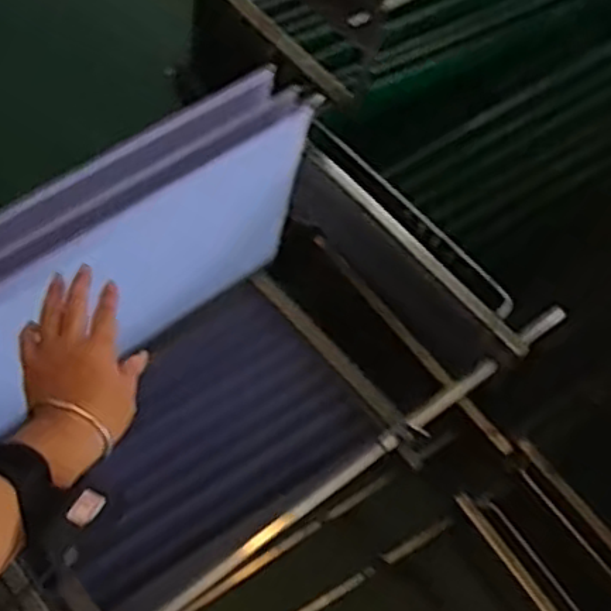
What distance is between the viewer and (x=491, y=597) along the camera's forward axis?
1.009 meters

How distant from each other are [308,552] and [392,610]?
12.2 centimetres

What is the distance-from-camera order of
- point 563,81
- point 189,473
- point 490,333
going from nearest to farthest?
point 490,333 → point 189,473 → point 563,81

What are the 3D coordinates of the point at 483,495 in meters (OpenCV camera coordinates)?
(0.223, 0.246, 1.091)

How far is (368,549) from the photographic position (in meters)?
1.047

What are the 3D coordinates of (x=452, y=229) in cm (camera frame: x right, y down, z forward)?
(17.4, -9.0, 106.5)

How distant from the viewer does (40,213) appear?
76.4 centimetres

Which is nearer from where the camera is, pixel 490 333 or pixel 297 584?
pixel 490 333

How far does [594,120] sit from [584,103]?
0.038 meters

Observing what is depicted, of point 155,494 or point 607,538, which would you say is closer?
point 155,494

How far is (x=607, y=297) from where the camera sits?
1212mm

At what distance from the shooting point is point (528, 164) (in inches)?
44.74

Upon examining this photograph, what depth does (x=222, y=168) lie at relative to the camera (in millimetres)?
852

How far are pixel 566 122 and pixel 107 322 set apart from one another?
78.1 cm

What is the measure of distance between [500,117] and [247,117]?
0.448 m

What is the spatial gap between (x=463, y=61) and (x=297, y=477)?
0.634m

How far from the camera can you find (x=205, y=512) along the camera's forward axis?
3.064 feet

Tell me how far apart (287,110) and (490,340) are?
314 millimetres

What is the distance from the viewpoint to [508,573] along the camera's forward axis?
1.017m

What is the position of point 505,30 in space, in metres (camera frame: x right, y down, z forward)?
(0.274, -0.383, 1.267)

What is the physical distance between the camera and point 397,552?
104.8cm

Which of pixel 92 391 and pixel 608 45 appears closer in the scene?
pixel 92 391

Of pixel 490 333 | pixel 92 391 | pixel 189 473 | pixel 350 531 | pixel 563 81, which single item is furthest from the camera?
pixel 563 81
